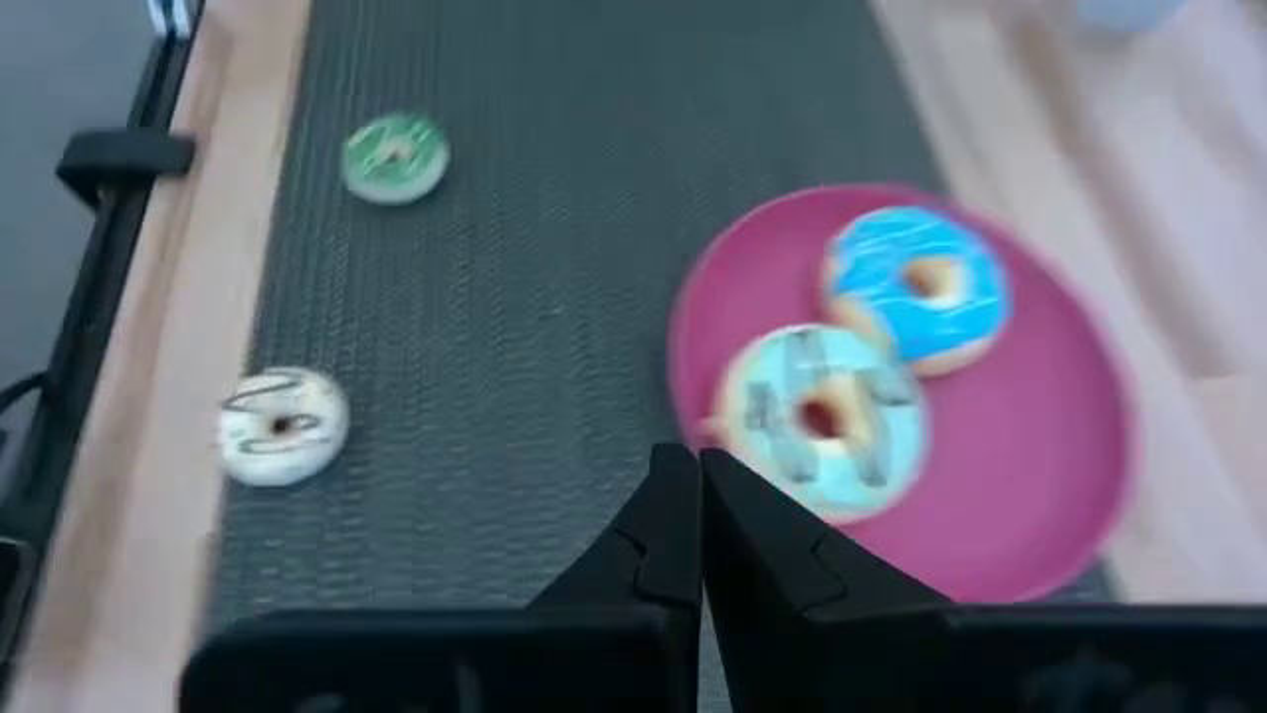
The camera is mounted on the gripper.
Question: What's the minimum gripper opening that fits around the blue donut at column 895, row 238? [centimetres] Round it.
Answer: 8 cm.

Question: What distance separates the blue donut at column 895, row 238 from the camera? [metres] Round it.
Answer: 0.30 m.

